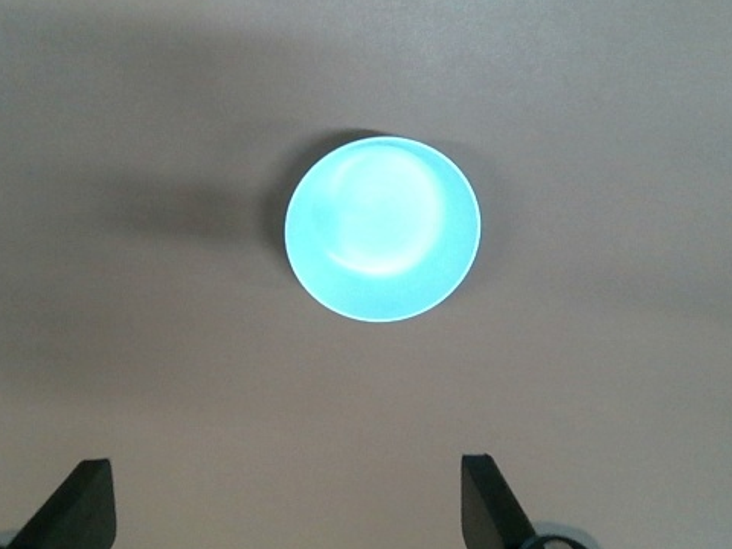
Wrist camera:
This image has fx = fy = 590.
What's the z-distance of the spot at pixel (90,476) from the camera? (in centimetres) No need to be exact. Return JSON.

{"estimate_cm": 13}

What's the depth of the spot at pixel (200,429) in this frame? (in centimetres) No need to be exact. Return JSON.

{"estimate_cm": 46}

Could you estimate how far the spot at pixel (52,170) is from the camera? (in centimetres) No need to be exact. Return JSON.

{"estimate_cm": 37}

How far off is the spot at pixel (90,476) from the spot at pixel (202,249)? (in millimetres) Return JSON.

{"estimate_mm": 277}

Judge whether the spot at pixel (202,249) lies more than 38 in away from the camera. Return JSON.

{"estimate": false}

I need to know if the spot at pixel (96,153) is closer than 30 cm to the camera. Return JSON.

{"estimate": false}

